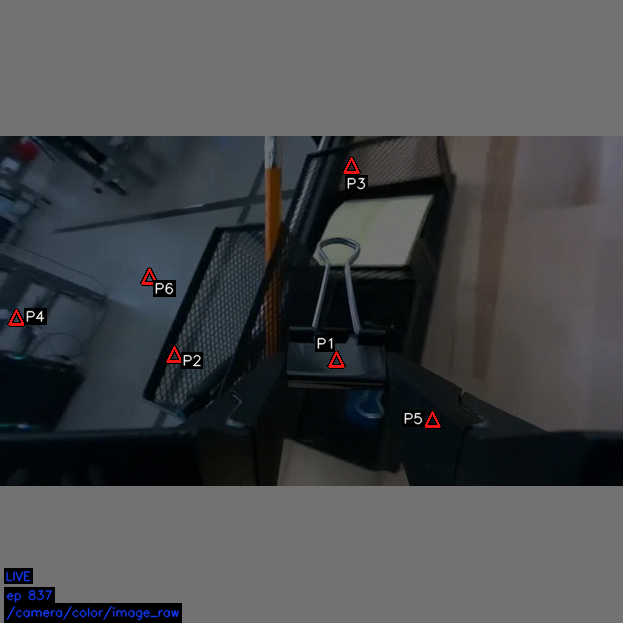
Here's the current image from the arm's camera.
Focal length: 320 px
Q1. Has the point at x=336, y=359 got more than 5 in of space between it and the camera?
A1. No.

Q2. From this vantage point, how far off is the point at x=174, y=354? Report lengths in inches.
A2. Around 8.2 in.

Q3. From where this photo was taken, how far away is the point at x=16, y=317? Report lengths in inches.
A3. Around 80.8 in.

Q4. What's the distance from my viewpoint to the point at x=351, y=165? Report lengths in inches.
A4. Around 11.4 in.

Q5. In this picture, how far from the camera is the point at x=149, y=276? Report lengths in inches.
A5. Around 86.5 in.

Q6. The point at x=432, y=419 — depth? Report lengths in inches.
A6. Around 2.7 in.

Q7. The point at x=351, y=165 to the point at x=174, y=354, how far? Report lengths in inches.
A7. Around 8.8 in.

